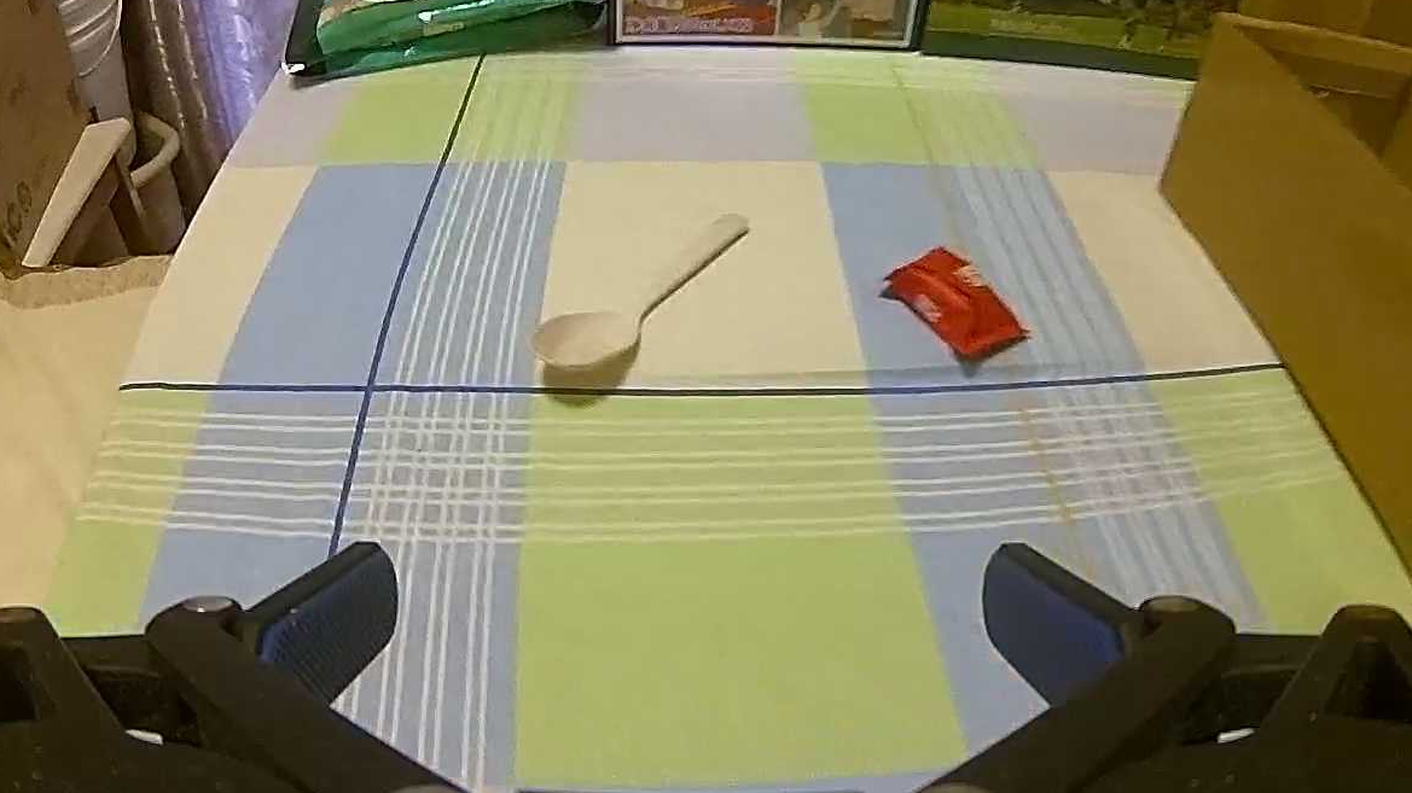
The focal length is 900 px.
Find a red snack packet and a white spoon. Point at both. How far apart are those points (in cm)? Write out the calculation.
Red snack packet: pixel (954, 314), depth ~ 40.9 cm
White spoon: pixel (625, 325), depth ~ 40.1 cm
Gap in the image plane ~ 15.2 cm
Depth gap = 40.9 - 40.1 = 0.8 cm
Distance = sqrt(gap in the image plane**2 + depth gap**2) = sqrt(15.2**2 + 0.8**2) = 15.2 cm
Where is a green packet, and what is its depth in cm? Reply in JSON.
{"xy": [457, 0], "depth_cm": 56.1}
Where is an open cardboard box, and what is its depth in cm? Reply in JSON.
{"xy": [1353, 284], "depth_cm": 35.2}
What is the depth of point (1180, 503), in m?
0.348
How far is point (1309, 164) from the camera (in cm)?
37.4
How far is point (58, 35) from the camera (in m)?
1.035
